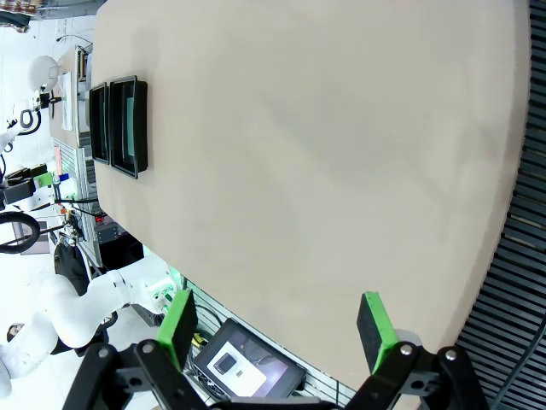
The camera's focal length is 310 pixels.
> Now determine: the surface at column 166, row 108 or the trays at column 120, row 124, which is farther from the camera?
The trays at column 120, row 124.
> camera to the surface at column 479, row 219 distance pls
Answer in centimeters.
20.2cm from the camera.
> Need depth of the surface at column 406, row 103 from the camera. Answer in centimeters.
22.2cm, roughly.
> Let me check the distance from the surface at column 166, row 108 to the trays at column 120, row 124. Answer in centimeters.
My estimate is 20.5cm.
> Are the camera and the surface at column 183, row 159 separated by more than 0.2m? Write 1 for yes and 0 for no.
1
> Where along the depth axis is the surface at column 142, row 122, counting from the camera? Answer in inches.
19.8in, roughly.
